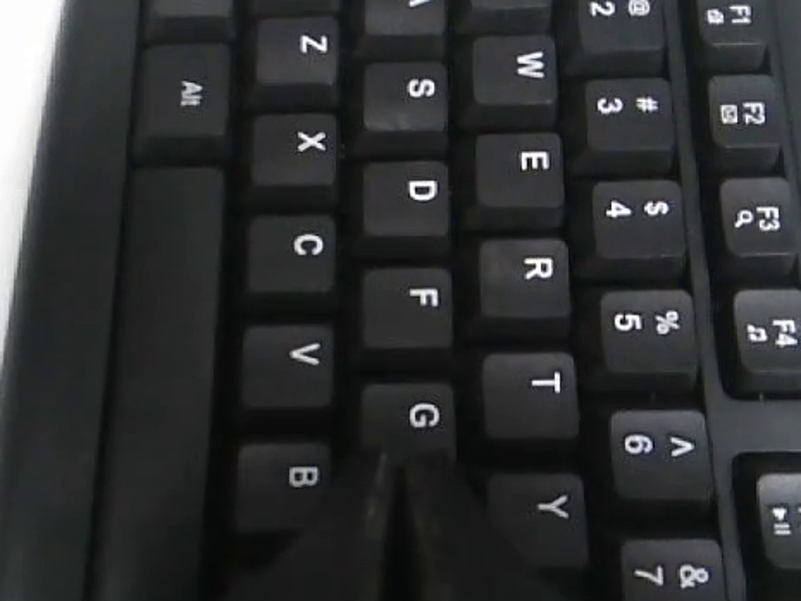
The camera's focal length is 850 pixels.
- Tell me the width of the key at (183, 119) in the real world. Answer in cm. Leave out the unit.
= 1.6
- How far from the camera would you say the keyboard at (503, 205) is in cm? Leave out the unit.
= 14.0
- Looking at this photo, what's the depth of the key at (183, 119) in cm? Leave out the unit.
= 14.8
